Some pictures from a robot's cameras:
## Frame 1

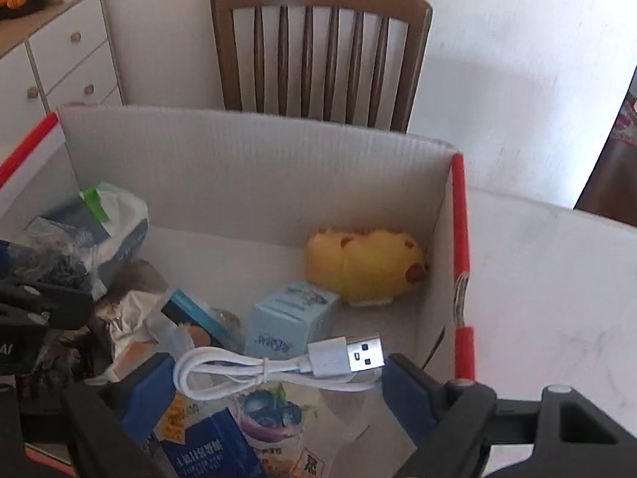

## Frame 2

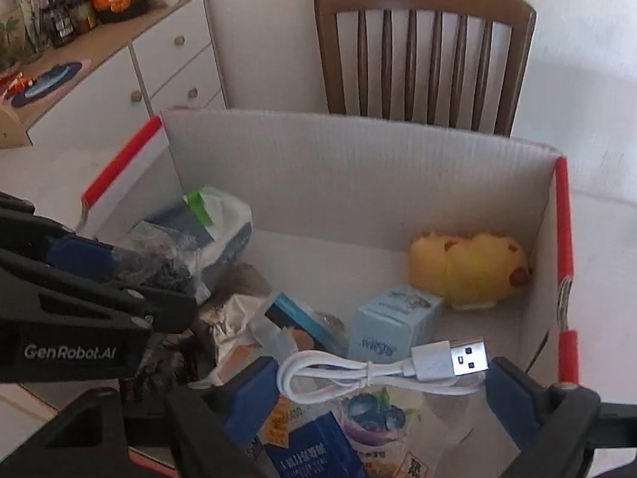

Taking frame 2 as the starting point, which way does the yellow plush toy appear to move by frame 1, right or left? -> left
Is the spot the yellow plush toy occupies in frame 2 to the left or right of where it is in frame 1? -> right
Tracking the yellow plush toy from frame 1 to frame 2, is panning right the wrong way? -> no
